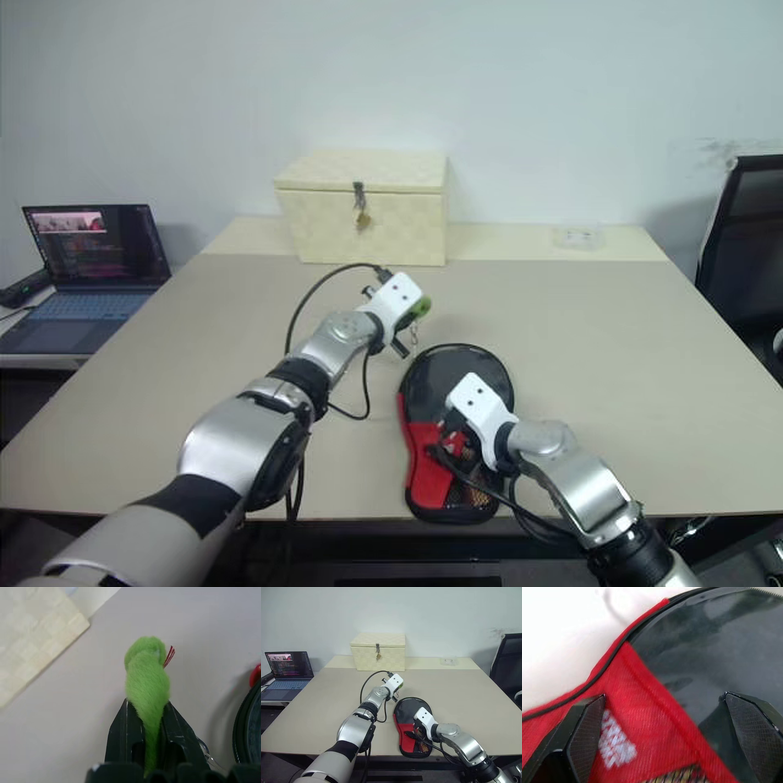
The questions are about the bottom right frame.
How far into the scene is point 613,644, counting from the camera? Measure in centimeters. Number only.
11.8
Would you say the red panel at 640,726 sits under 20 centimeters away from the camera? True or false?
true
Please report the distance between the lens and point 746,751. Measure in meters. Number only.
0.079
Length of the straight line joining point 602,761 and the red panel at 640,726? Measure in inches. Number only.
1.0
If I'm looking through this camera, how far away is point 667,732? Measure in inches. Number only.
3.7
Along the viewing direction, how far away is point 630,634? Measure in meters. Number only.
0.112
